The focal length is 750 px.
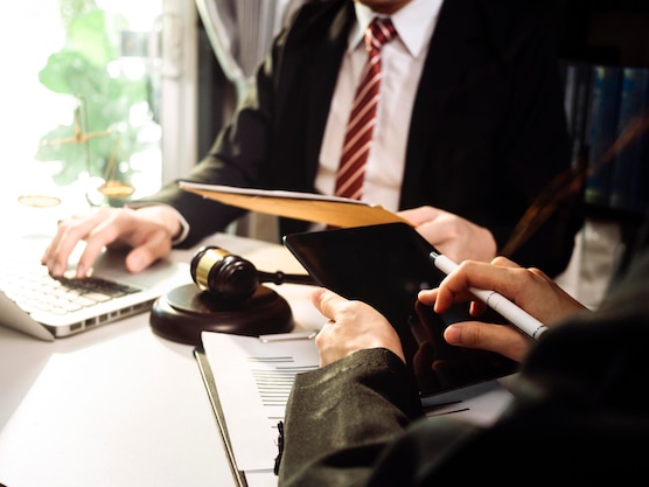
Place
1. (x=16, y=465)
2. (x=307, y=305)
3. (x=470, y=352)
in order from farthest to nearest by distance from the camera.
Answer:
(x=307, y=305), (x=470, y=352), (x=16, y=465)

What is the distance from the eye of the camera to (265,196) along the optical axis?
0.96 metres

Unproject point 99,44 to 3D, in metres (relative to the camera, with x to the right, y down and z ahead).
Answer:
(-0.66, -0.59, 2.24)

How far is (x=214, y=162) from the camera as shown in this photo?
1.67 meters

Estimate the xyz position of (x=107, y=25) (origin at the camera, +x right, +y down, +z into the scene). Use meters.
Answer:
(-0.67, -0.67, 2.33)

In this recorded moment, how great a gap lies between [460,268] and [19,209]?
1.16 metres

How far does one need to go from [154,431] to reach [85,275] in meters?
0.46

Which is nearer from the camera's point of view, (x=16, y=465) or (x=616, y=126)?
(x=16, y=465)

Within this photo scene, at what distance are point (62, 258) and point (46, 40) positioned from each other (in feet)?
4.17

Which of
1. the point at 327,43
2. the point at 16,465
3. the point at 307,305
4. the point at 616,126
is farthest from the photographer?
the point at 616,126

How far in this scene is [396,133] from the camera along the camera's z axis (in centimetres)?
160

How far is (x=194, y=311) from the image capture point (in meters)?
0.96

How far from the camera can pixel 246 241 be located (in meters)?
1.46

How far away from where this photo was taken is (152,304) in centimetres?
107

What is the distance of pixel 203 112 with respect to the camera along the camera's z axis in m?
2.55

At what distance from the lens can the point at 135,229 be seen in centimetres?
126

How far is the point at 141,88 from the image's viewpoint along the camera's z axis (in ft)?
8.15

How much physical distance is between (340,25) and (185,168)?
1.05 metres

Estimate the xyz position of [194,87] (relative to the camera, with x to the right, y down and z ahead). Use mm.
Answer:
(-433, -520, 2513)

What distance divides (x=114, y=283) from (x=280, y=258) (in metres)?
0.32

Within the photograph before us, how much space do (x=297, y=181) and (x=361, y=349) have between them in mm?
1103

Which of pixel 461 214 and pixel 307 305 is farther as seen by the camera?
pixel 461 214

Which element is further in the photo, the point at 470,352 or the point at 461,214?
the point at 461,214
